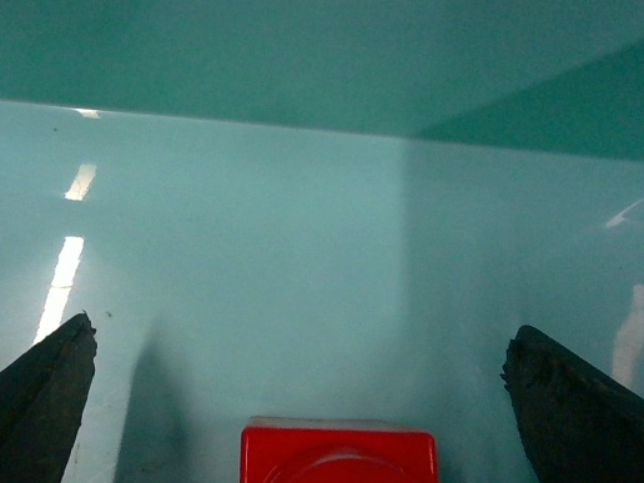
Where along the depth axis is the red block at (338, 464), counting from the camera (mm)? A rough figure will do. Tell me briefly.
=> 69 millimeters from the camera.
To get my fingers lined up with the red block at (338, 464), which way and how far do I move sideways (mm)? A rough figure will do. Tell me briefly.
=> Close to 3 millimeters right.
